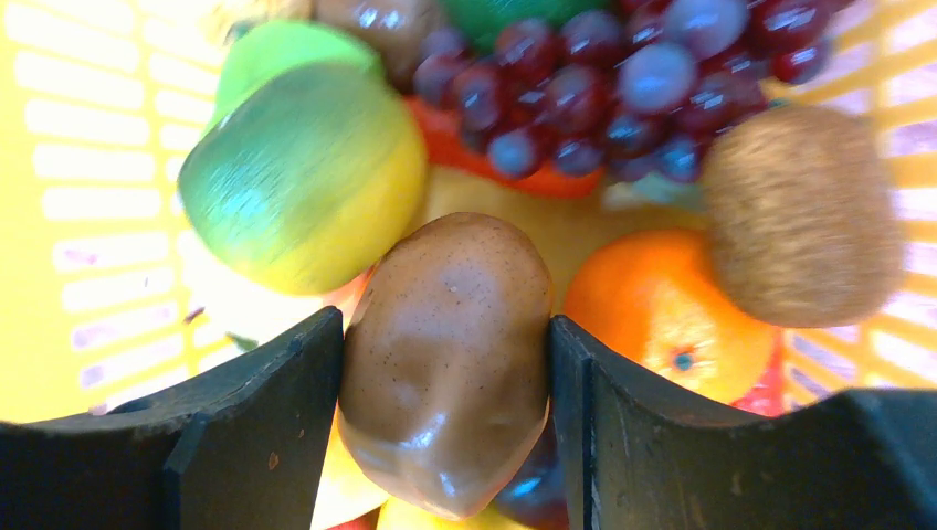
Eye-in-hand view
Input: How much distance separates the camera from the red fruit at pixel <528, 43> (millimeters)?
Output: 152 mm from the camera.
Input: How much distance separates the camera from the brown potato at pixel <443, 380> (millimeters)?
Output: 120 mm from the camera.
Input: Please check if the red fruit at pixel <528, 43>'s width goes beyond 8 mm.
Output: yep
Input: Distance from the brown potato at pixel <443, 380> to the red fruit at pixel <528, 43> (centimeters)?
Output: 10.9 cm
